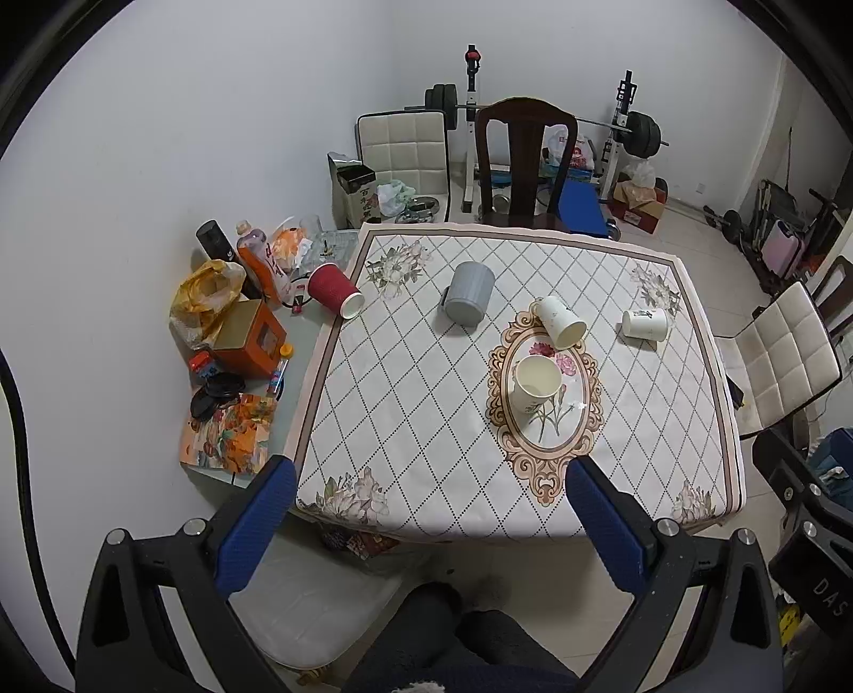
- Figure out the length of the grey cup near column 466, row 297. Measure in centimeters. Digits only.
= 12.5
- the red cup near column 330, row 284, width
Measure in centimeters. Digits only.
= 7.4
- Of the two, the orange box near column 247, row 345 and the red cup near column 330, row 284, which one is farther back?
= red cup
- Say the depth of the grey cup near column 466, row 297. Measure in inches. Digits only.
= 22.6
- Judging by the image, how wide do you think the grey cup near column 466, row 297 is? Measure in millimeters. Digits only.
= 79
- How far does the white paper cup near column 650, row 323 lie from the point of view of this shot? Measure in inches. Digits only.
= 21.5
